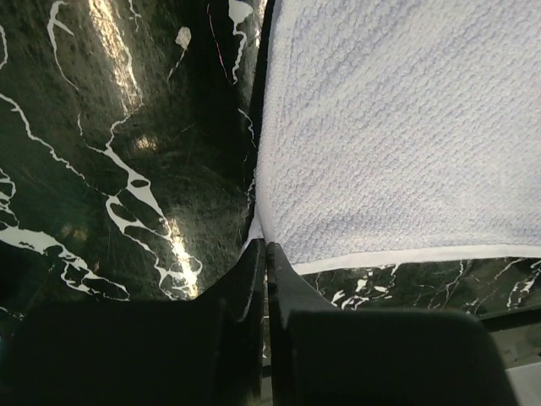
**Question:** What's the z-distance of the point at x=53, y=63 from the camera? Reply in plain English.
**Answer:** 0.110 m, roughly.

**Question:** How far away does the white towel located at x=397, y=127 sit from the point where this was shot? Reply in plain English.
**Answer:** Depth: 0.148 m.

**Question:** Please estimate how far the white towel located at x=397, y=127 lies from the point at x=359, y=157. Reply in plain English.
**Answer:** Close to 0.021 m.

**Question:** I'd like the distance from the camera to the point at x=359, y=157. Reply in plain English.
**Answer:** Depth: 0.154 m.

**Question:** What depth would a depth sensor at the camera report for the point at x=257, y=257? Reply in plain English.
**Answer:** About 0.116 m from the camera.

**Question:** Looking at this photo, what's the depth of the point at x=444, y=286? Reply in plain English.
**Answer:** About 0.260 m from the camera.

